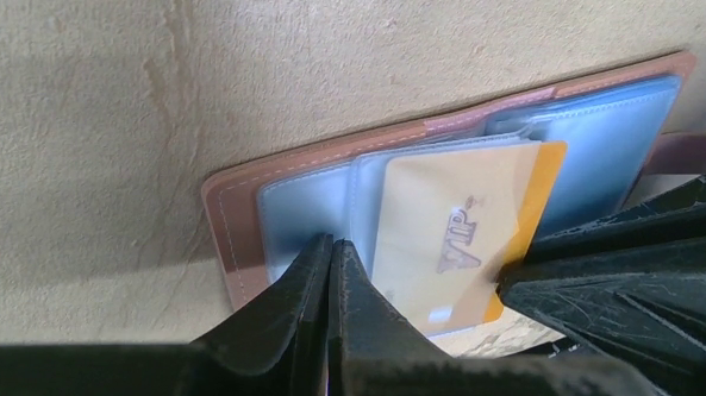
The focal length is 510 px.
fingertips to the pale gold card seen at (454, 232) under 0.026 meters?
No.

